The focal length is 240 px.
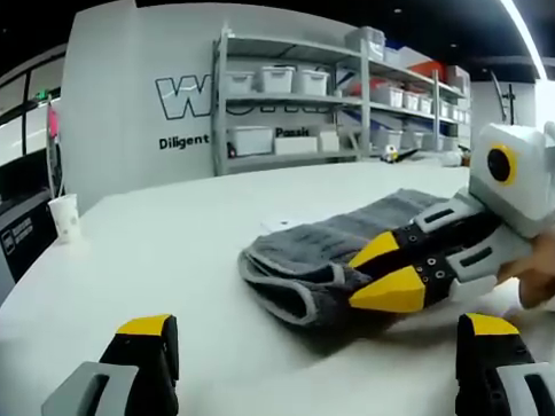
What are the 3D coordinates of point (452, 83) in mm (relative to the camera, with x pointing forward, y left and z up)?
(3570, -3497, 2669)

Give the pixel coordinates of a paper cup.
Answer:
[63,218]

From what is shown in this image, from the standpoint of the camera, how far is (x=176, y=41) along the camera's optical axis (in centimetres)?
196.3

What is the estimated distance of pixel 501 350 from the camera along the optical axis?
4.9 cm

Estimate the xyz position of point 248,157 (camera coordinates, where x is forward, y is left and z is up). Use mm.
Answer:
(2159, 270, 452)

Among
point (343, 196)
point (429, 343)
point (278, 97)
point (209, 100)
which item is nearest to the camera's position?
point (429, 343)

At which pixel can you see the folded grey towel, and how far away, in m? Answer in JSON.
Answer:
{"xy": [302, 253], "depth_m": 0.242}

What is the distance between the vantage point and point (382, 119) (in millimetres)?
3273

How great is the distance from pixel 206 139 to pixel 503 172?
257.0 cm

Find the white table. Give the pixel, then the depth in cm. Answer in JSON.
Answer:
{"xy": [139, 252], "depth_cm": 31.0}

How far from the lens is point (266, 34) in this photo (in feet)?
7.605

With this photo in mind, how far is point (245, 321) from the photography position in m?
0.181

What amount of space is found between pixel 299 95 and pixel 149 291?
83.70 inches

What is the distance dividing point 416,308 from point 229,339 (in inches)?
5.23

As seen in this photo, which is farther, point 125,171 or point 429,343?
point 125,171

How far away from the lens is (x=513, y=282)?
15.6 centimetres

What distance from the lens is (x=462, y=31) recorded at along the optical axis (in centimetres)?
216.9

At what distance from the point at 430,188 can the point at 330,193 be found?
288 millimetres

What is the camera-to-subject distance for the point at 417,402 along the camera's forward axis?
0.087 m

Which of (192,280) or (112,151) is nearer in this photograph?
(192,280)
